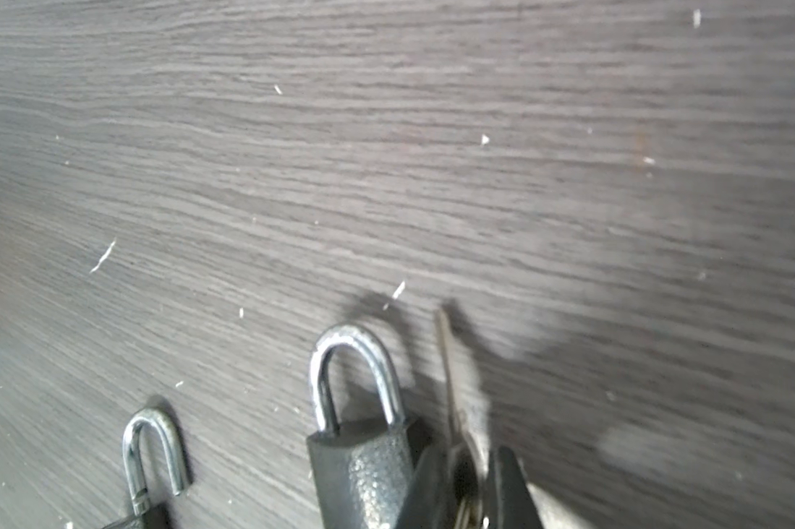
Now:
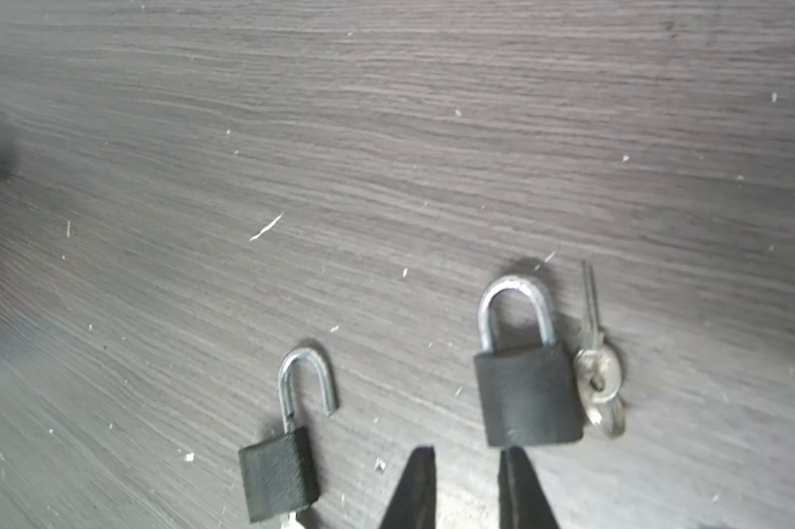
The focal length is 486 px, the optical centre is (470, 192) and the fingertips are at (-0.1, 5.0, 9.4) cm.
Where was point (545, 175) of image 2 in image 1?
[385, 172]
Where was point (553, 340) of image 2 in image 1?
[400, 419]
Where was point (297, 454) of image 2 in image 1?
out of view
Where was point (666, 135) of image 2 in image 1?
[538, 99]
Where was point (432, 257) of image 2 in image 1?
[268, 293]
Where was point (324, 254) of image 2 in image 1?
[159, 289]
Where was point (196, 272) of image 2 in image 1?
[49, 311]
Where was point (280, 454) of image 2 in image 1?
out of view
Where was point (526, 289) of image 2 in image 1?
[361, 346]
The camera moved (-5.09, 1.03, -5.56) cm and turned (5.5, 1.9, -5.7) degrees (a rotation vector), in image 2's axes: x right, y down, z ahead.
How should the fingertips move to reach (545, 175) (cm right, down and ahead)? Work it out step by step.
Match in image 1: (385, 172)
Lens distortion: small
Corrected for the turn = (385, 172) rotated by (-5.5, -1.9, 5.7) degrees = (368, 209)
Shift in x = 368 - 545 = -177 px
Pixels from centre = 368 - 470 = -102 px
Depth = (focal length * move right - pixels from centre * move ahead) / shift = (486 * (-5.09) - (-102) * (-5.56)) / (-177) = (-2473.74 - 567.12) / (-177) = -3040.86 / (-177) = 17.2 cm
Right of the camera = (x - centre x) * depth / focal length = (545 - 470) * 17.2 / 486 = 2.7 cm
Down from the camera = (y - centre y) * depth / focal length = (175 - 192) * 17.2 / 486 = -0.6 cm
Offset = (right, down, depth) - fingertips = (2.7, -0.6, 17.2) - (-0.1, 5.0, 9.4) = (2.8, -5.6, 7.8) cm
Between the fingers? no
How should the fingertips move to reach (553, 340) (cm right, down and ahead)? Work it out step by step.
Match in image 1: (400, 419)
Lens distortion: small
Corrected for the turn = (400, 419) rotated by (-5.5, -1.9, 5.7) degrees = (353, 471)
Shift in x = 353 - 553 = -200 px
Pixels from centre = 353 - 470 = -117 px
Depth = (focal length * move right - pixels from centre * move ahead) / shift = (486 * (-5.09) - (-117) * (-5.56)) / (-200) = (-2473.74 - 650.52) / (-200) = -3124.26 / (-200) = 15.6 cm
Right of the camera: about 2.6 cm
Down from the camera: about 4.5 cm
Offset = (right, down, depth) - fingertips = (2.6, 4.5, 15.6) - (-0.1, 5.0, 9.4) = (2.7, -0.5, 6.2) cm
Between the fingers? no
